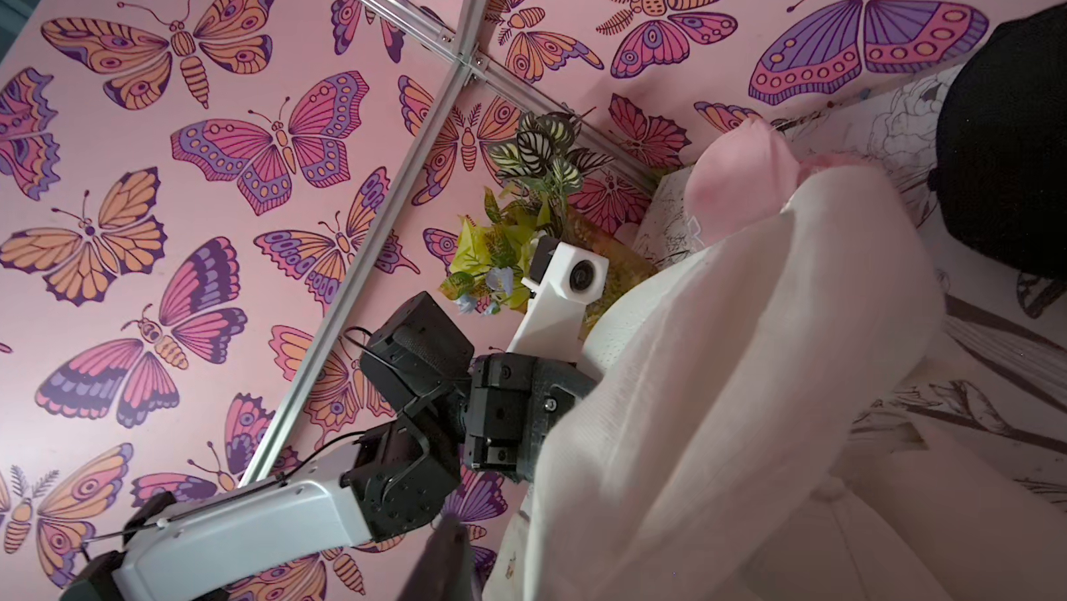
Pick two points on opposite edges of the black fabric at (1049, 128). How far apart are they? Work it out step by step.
Actual size ≈ 15.4 cm
Endpoints: (1049, 9), (1049, 277)
Size in the image = 277 − 9 = 268 px
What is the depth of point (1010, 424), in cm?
24.3
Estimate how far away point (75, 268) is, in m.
0.64
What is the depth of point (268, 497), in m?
0.33
